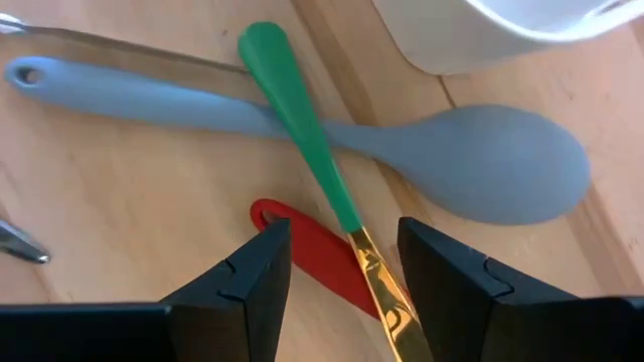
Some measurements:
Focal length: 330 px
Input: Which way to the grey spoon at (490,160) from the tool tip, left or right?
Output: right
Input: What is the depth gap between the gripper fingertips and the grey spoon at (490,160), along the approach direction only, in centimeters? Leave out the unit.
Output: 5.2
